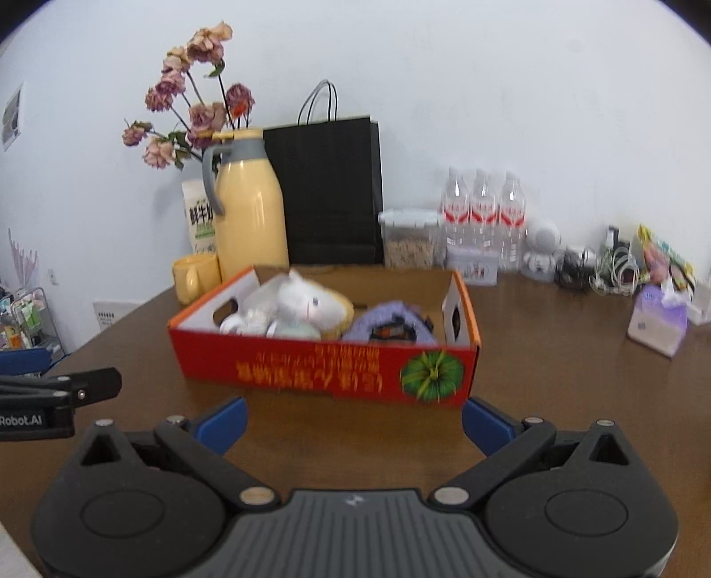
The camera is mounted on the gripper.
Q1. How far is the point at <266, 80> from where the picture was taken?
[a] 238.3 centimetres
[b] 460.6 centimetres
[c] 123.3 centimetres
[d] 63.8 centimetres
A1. [d] 63.8 centimetres

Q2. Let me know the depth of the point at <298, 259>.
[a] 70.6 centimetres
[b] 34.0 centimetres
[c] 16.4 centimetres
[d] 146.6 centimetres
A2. [a] 70.6 centimetres

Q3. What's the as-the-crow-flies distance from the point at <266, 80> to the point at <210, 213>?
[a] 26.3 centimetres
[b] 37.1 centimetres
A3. [b] 37.1 centimetres

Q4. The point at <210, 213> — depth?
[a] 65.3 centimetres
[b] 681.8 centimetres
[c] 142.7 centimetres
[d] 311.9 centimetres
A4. [a] 65.3 centimetres

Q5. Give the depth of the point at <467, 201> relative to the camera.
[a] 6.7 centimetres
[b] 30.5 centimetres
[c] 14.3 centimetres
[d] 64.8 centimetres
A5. [d] 64.8 centimetres

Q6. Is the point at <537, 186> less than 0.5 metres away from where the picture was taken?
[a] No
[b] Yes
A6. [a] No

